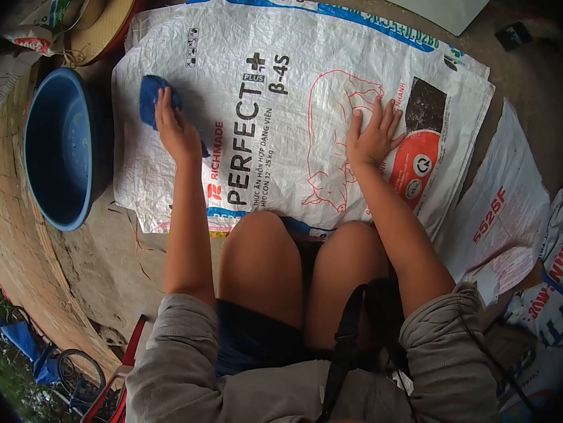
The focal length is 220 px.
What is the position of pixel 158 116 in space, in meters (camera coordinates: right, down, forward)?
(-0.216, -0.168, 0.311)

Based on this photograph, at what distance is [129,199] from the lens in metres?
0.415

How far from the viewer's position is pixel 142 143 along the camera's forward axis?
0.384m

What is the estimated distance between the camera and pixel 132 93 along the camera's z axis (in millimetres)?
324

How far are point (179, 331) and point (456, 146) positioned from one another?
0.630 meters

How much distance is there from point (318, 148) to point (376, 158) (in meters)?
0.120

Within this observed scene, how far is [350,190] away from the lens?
1.430 feet

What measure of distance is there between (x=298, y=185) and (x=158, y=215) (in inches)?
12.87

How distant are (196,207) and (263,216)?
0.447ft

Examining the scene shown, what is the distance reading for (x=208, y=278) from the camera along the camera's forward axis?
1.124 feet

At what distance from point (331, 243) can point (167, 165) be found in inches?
15.26

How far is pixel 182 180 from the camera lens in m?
0.332

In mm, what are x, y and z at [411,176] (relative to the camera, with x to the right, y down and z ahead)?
(285, -77, 408)

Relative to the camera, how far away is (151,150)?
0.399 m

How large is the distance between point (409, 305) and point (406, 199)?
0.282m

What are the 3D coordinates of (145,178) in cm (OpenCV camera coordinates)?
(-29.8, -7.2, 40.5)

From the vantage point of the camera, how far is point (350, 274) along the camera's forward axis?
0.382 m

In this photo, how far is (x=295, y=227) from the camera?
48.2 centimetres
